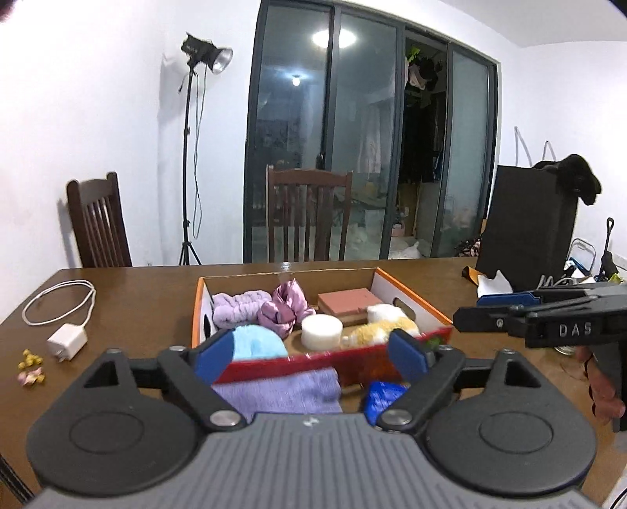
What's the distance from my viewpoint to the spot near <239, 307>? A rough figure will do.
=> 44 centimeters.
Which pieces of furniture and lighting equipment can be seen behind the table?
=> Two wooden chairs, a lamp on a stand
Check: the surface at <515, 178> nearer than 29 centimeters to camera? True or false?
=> False.
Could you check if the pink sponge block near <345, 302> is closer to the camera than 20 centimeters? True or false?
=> False.
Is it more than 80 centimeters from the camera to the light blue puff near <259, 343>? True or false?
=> False.
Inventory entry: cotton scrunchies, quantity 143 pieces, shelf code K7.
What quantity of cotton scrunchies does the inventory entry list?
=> 143 pieces
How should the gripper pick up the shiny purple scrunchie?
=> Pinch a fold of the fabric gently and lift it straight up so it doesn't snag on its neighbours.
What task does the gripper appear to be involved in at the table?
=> Sorting soft items in a box
